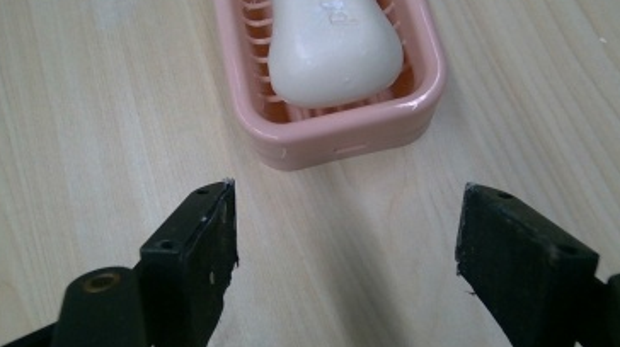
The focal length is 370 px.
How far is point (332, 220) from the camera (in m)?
0.161
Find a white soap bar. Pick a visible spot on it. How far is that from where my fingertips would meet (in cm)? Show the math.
Where the fingertips would meet: at (340, 199), depth ≈ 11.2 cm
White soap bar: at (334, 50), depth ≈ 12.9 cm
Forward = object depth − fingertip depth = 12.9 − 11.2 = 1.7 cm
Right of the fingertips ≈ -0.1 cm
Down from the fingertips ≈ -5.1 cm
Total distance = √(forward² + right² + down²) = √(1.7² + (-0.1)² + (-5.1)²) = 5.4 cm
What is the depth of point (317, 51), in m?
0.130
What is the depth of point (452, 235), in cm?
15.6
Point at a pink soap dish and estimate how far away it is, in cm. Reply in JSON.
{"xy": [302, 138], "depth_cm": 13.8}
